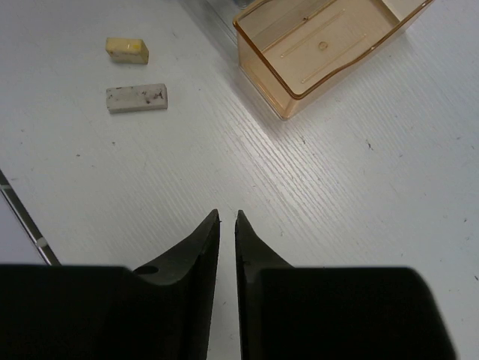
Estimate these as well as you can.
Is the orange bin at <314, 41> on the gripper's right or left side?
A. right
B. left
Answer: A
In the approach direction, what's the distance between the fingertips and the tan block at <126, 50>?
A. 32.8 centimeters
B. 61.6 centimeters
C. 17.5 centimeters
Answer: C
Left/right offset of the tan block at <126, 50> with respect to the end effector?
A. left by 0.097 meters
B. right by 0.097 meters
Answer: A
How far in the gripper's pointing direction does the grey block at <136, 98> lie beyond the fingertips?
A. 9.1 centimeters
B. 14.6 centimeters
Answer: B
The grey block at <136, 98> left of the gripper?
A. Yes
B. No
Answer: A
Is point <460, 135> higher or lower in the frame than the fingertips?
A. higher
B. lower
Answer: A
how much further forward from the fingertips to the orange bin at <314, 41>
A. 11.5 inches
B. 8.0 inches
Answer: B
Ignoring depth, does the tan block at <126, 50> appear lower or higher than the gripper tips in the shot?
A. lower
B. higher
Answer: B
